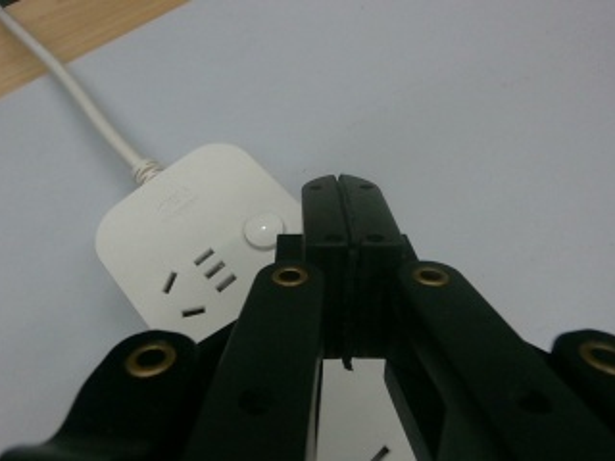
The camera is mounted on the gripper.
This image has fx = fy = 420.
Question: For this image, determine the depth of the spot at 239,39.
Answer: 0.235 m.

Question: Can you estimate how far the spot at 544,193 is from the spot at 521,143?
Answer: 0.028 m.

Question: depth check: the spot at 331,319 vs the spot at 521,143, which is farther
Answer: The spot at 521,143.

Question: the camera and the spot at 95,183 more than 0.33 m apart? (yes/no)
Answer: No.

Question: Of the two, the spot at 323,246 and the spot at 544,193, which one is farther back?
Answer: The spot at 544,193.

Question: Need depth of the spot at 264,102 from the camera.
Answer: 0.216 m.

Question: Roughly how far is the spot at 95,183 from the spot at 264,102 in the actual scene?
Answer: 0.091 m.

